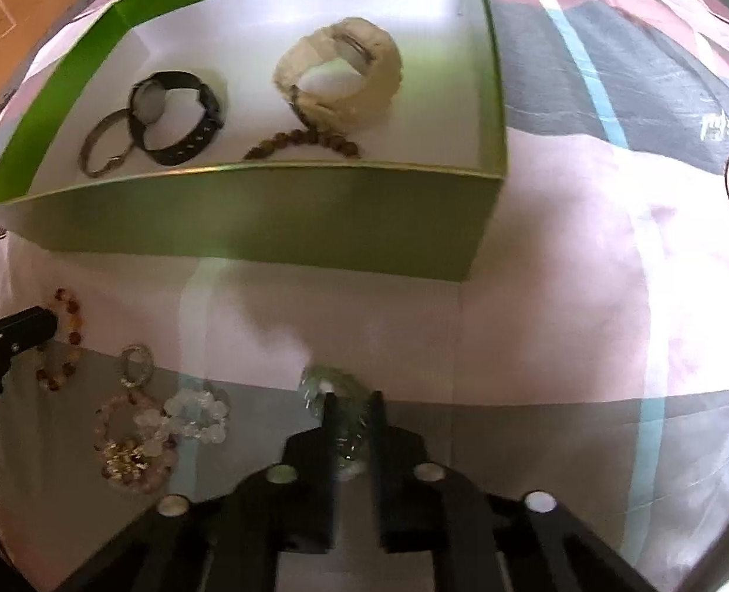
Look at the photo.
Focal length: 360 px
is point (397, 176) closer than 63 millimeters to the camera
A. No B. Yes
A
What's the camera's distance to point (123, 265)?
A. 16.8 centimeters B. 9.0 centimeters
A
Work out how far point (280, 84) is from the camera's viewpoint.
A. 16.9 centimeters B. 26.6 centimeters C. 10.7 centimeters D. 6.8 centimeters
A
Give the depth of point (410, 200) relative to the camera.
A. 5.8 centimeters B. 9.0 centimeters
B
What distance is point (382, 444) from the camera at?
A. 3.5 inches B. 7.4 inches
A
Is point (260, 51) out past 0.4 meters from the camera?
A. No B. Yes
A
